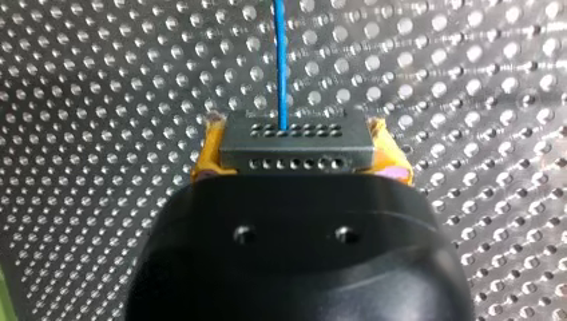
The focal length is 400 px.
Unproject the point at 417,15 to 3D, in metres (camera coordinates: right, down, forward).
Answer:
(0.082, -0.091, 0.244)

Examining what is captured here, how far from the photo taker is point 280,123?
0.399 ft

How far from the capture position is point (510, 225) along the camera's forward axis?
0.880 feet

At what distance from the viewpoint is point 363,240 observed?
0.070m

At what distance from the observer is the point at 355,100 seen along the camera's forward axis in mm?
271

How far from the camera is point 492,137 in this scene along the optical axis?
254mm

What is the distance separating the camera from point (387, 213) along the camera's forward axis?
0.076 metres

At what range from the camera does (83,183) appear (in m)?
0.364

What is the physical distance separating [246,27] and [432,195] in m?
0.173

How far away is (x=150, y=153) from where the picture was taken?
0.332m

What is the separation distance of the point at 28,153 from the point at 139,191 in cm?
11.8

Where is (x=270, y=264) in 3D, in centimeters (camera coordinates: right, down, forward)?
(-0.2, 1.6, 6.6)

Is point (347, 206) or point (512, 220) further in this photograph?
point (512, 220)

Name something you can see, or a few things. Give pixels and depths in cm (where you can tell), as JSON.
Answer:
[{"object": "table", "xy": [100, 134], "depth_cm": 34.0}, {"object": "connector", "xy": [294, 143], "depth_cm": 11.4}, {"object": "cable", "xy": [281, 60]}]

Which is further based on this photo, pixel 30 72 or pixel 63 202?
pixel 63 202

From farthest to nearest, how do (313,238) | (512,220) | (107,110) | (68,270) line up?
(68,270) → (107,110) → (512,220) → (313,238)
